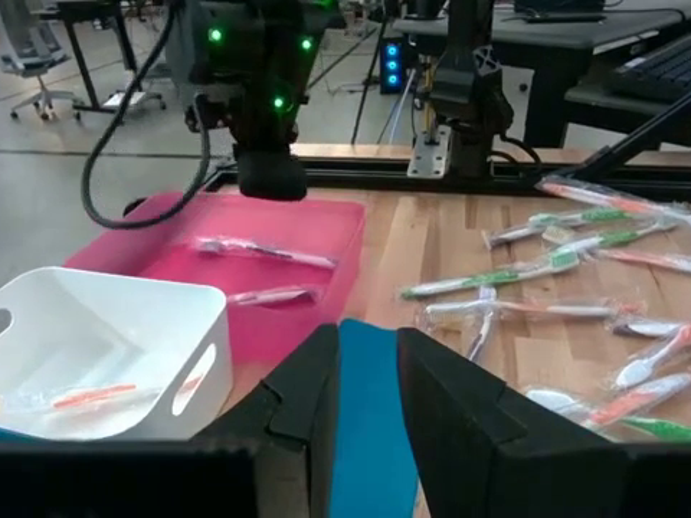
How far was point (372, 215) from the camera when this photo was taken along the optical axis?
60.5cm

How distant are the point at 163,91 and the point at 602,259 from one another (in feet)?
15.248

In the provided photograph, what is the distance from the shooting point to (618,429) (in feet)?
1.053

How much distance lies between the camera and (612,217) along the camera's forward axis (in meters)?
0.554

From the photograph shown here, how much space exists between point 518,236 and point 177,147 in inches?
126.71

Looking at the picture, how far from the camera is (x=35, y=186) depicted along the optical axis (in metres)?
2.906

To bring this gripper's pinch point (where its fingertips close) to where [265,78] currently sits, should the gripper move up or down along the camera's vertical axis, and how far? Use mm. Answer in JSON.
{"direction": "up", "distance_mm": 174}

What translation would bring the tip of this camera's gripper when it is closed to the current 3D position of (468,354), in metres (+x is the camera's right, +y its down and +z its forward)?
(0.096, 0.059, 0.279)

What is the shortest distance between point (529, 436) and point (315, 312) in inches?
12.84

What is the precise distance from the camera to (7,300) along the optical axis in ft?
1.193

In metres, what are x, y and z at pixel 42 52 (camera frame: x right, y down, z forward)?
(-2.566, -1.748, 3.809)

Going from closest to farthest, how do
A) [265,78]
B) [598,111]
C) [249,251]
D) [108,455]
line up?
[108,455], [265,78], [249,251], [598,111]

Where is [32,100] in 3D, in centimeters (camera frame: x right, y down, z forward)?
(-289.3, -146.9, 415.1)

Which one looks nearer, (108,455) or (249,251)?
(108,455)

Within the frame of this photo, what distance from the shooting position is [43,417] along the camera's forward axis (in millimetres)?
336

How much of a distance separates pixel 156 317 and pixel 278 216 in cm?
21.6

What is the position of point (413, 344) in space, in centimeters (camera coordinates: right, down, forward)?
(1.4, 1.7, 9.5)

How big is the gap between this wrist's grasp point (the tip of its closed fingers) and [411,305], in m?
0.346

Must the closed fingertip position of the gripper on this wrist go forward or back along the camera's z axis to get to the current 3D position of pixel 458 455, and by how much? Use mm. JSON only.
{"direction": "back", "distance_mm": 40}

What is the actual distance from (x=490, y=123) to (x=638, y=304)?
0.282 meters

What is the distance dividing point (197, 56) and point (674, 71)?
741mm

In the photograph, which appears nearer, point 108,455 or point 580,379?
point 108,455

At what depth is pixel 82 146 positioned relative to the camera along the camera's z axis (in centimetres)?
343.2

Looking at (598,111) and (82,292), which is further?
(598,111)

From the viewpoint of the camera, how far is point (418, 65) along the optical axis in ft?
3.558

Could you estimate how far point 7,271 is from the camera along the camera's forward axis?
2.105 meters

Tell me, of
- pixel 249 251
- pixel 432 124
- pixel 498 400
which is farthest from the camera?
pixel 432 124
